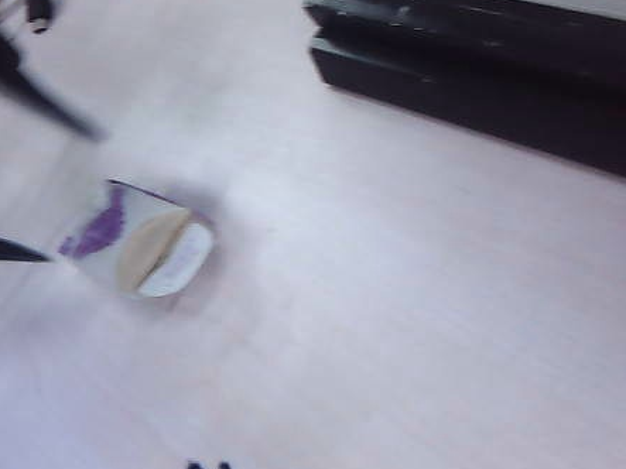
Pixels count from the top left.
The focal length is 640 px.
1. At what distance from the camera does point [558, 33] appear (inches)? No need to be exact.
It's roughly 10 inches from the lens.
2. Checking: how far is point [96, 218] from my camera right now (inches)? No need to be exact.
Approximately 14 inches.
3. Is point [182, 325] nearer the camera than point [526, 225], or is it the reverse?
point [526, 225]
